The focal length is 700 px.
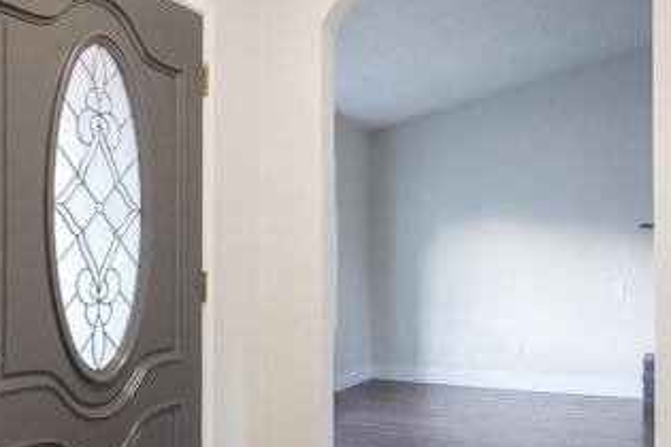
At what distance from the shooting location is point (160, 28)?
95.2 inches

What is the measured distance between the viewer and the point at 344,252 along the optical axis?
276 inches

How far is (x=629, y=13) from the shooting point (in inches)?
217

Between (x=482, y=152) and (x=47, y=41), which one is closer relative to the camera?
(x=47, y=41)

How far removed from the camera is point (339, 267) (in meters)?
6.88

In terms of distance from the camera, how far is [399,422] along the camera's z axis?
17.4 feet

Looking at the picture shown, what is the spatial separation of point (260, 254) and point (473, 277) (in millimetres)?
4501

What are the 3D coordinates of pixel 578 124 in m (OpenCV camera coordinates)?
(2.27, -0.91, 6.84)

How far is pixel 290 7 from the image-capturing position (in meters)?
3.04

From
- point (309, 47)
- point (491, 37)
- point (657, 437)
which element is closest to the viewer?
point (657, 437)

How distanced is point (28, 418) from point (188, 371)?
74 centimetres

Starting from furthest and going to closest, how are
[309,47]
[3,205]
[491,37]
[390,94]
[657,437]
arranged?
[390,94], [491,37], [309,47], [657,437], [3,205]

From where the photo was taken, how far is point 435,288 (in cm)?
725

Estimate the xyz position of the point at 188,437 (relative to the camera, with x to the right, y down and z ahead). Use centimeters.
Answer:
(-54, 79, 249)

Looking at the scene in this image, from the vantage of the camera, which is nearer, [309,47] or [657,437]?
[657,437]

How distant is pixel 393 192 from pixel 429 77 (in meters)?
1.70

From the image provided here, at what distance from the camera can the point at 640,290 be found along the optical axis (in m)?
6.49

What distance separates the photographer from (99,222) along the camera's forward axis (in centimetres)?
213

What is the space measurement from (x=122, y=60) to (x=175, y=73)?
10.9 inches

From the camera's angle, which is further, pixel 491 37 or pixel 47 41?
pixel 491 37

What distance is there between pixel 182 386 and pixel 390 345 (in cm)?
510

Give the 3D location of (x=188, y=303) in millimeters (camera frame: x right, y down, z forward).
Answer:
(-541, 295, 2525)

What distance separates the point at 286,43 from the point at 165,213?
3.37 ft
